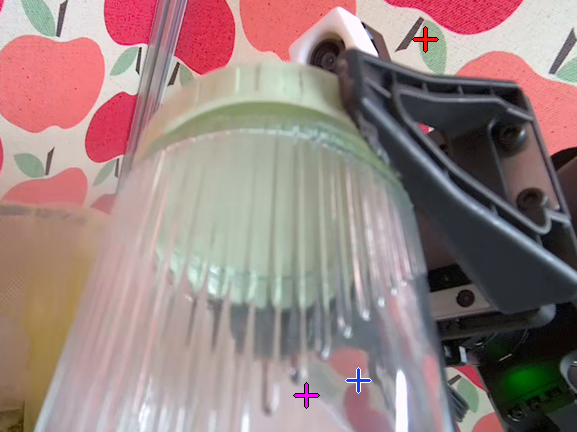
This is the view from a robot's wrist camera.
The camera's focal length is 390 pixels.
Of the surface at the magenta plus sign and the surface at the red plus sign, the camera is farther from the surface at the red plus sign.
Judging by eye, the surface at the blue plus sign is 0.064 m from the camera.
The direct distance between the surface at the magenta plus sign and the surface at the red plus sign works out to 0.590 m.
